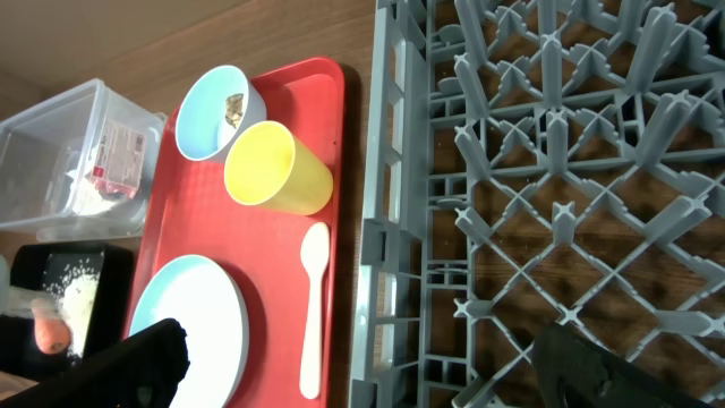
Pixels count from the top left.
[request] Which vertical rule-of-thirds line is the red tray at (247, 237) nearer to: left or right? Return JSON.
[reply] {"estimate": "left"}
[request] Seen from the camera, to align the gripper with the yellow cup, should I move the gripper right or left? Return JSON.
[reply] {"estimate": "left"}
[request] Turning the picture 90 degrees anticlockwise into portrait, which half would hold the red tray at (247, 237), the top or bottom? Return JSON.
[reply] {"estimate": "bottom"}
